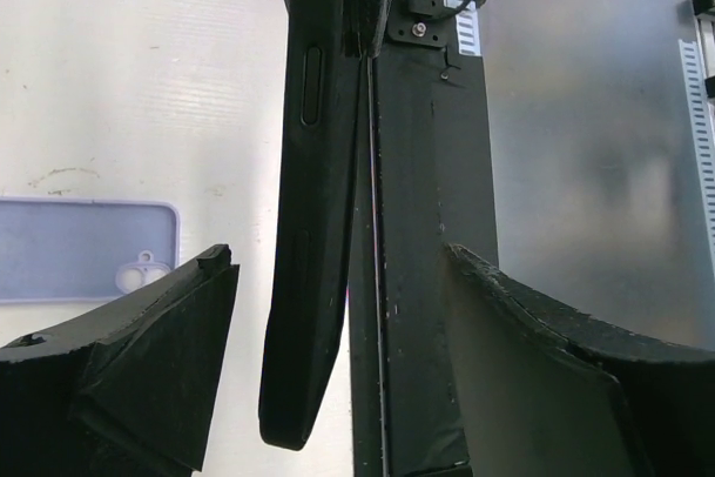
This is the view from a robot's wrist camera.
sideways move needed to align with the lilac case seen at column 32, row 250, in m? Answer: left: 0.224 m
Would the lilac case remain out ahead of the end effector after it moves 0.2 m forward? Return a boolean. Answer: false
